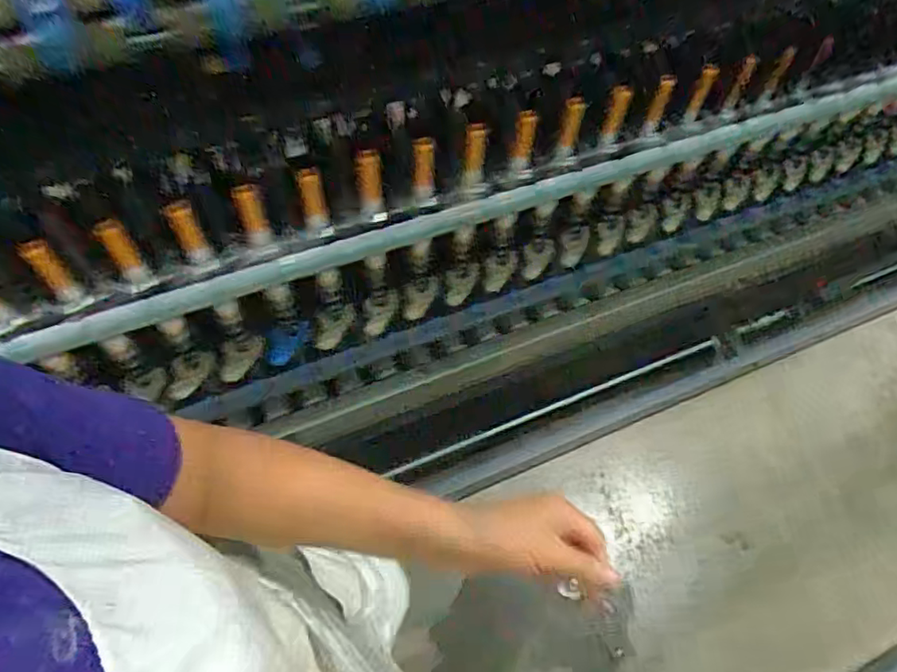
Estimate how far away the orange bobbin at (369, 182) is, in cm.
70.5
